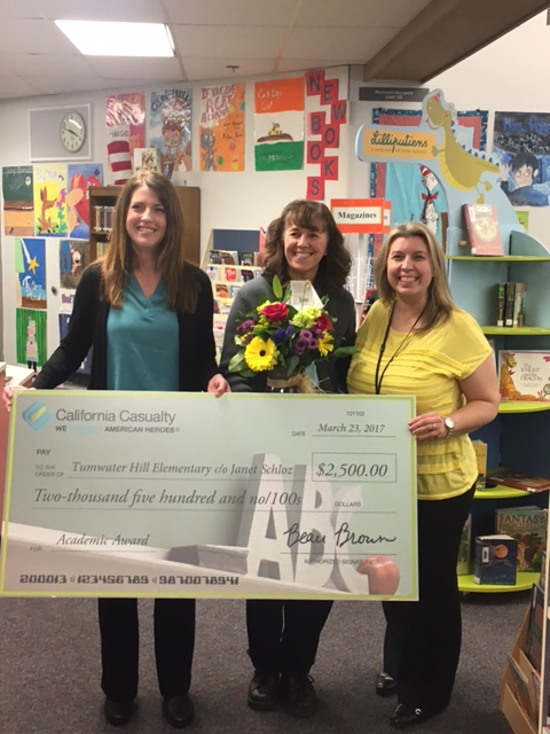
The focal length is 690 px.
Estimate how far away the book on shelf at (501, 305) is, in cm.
310.9
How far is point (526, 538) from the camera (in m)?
3.16
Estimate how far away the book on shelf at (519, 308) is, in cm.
310.5
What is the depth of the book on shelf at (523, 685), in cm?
210.2
